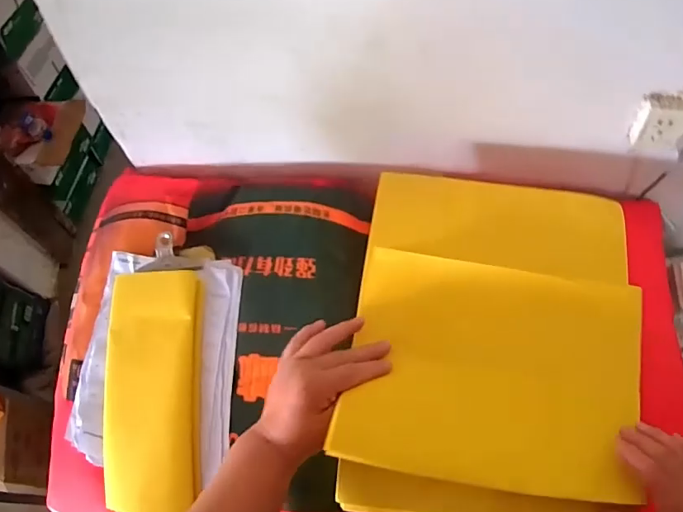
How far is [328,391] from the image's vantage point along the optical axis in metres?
0.474

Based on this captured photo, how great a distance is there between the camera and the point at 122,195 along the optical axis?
774mm

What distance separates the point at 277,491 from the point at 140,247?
0.442 metres

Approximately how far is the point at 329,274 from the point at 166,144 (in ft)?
1.038

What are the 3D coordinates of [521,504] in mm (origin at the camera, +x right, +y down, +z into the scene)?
(162, 248, 436)

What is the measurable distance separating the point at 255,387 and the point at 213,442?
0.308 feet

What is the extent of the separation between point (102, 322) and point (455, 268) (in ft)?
1.680

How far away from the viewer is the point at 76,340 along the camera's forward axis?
70.8 centimetres

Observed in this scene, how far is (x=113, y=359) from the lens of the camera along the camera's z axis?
0.627 meters

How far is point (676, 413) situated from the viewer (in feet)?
1.607

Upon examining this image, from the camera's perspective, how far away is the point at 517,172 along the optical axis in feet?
2.338

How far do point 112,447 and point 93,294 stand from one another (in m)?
0.237

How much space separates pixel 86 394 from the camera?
0.646 m

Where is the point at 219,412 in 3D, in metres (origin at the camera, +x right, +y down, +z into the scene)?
(-0.166, 0.197, 0.628)

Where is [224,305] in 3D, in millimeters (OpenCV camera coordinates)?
(-158, 64, 668)

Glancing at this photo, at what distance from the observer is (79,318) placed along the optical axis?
715 mm

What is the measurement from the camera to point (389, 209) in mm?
616
